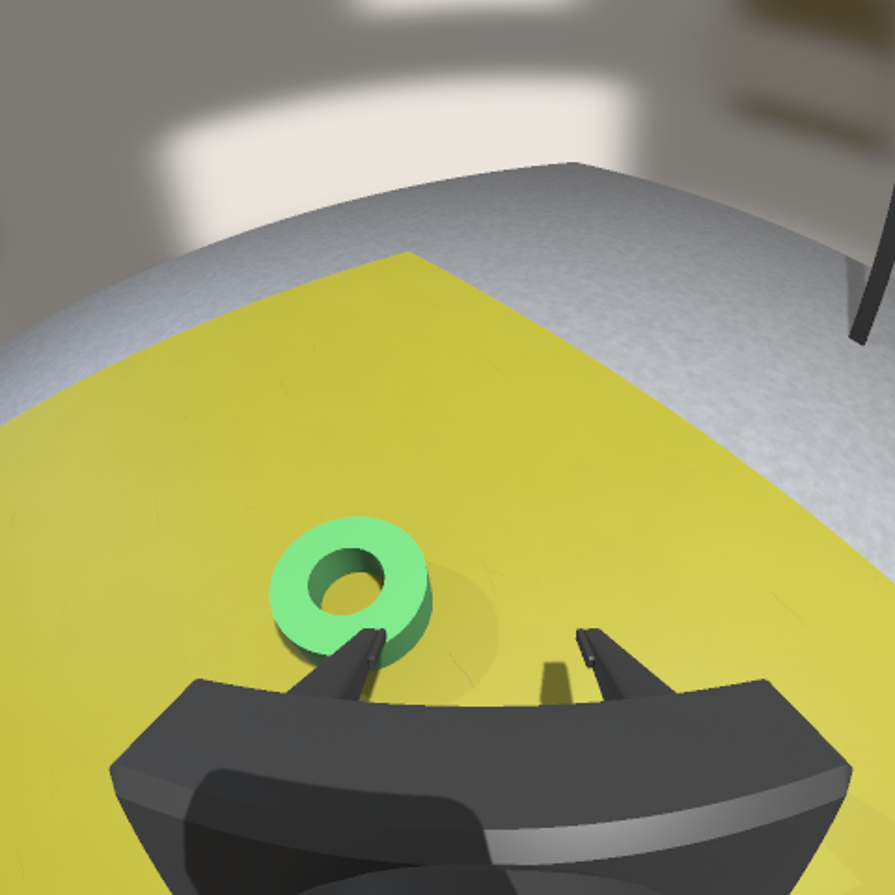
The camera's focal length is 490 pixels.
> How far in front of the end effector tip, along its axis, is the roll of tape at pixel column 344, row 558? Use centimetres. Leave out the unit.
4.9
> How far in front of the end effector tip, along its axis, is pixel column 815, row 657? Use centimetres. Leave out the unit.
0.7
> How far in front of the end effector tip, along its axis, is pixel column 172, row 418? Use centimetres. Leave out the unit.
15.5
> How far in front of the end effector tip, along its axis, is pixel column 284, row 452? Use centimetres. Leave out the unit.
12.2
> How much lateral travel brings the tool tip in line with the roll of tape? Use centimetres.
5.9 to the left
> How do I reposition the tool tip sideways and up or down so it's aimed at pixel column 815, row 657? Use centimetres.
14.3 to the right, 2.9 down
